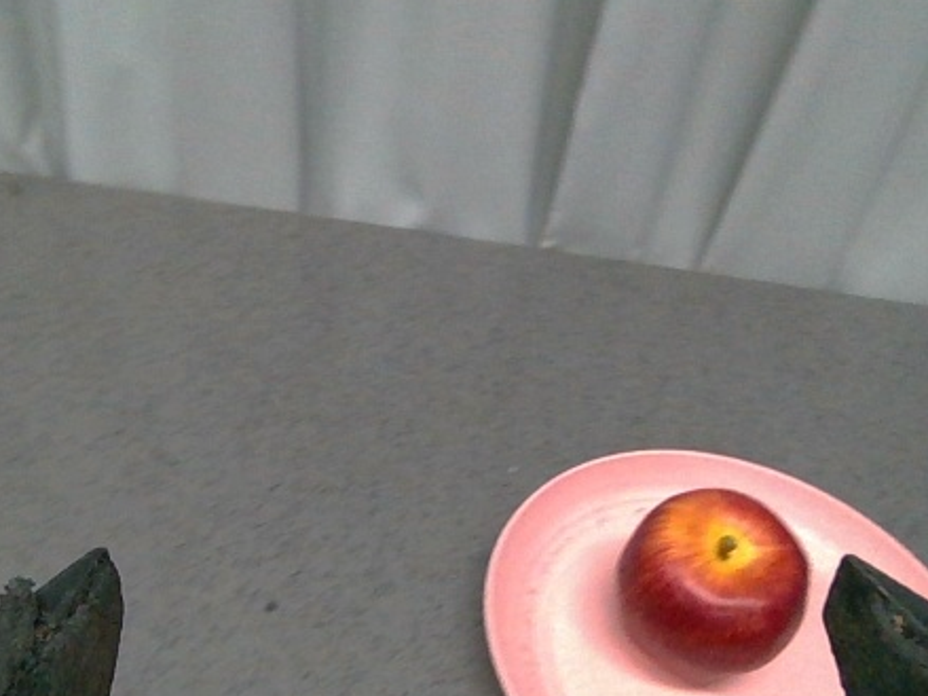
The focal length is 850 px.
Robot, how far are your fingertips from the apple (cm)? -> 27.8 centimetres.
